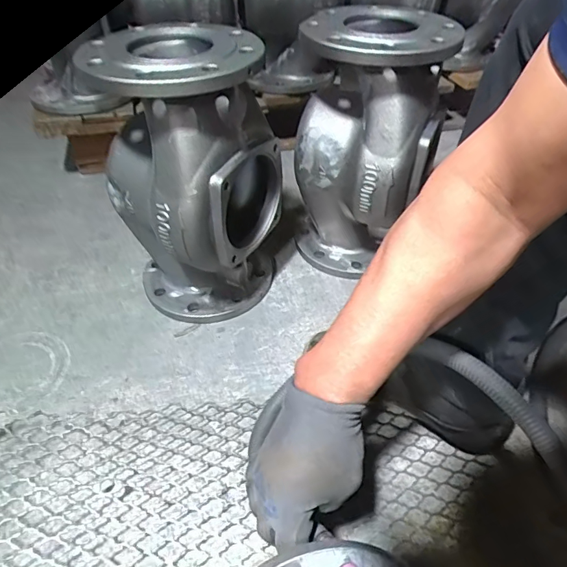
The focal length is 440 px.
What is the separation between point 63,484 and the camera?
50.2cm

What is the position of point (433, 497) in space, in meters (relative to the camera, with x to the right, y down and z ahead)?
(0.171, 0.244, 0.506)

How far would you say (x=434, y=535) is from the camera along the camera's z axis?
478mm

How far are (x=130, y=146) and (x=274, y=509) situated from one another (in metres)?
0.451

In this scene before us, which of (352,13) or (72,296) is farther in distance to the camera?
(72,296)

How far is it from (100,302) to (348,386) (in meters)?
0.515

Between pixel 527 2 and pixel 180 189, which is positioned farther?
pixel 180 189

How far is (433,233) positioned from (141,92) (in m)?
0.322

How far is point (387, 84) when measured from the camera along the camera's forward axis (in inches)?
22.55

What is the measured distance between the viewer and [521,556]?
46.6cm

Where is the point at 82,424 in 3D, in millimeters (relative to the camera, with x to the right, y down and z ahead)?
(-250, 176, 554)

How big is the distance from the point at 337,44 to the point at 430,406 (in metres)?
0.436

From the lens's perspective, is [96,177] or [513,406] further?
[96,177]

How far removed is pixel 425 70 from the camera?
1.897ft

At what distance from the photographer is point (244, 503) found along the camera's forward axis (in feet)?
1.630

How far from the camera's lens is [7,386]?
23.77 inches

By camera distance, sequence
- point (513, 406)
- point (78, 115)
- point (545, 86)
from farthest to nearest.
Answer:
point (78, 115) > point (513, 406) > point (545, 86)

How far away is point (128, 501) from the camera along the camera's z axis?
0.494 metres

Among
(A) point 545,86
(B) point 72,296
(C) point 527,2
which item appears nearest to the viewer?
(A) point 545,86

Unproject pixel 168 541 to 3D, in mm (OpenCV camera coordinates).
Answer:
(-120, 271, 467)

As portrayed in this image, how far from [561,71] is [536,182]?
2.67 inches

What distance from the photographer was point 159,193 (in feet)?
1.721

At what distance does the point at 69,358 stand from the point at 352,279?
0.460 meters
